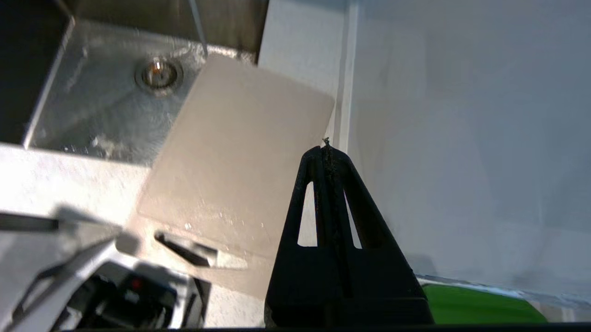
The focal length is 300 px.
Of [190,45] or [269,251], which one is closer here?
[269,251]

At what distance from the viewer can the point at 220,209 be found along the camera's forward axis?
1.601 ft

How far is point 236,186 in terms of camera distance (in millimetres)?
501

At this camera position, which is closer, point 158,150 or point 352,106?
point 352,106

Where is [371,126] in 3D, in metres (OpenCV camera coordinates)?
(0.126, -0.068, 0.489)

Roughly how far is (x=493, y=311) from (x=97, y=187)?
682 millimetres

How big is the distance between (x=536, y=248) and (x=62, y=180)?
77.9 cm

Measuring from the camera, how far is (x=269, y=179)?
20.14 inches

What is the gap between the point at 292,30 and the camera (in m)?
0.596

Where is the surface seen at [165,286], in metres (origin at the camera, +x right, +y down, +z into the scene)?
(-0.409, 0.375, 0.939)

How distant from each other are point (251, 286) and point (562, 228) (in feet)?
1.744

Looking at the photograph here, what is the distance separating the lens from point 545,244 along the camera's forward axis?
0.496 meters

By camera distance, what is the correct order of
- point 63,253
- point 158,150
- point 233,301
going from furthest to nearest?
point 63,253, point 158,150, point 233,301

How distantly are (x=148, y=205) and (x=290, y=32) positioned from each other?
41.8 centimetres

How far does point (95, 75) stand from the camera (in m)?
0.729

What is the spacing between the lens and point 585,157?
501 mm

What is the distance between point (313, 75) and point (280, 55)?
7.5cm

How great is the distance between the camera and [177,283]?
0.945 m

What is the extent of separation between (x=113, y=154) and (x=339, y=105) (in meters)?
0.535

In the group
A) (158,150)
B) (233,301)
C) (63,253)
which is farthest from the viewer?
(63,253)

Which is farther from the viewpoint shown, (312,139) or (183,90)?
(183,90)

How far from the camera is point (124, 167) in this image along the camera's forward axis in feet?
1.581

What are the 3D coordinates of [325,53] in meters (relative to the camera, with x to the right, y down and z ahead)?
(0.061, -0.230, 0.593)
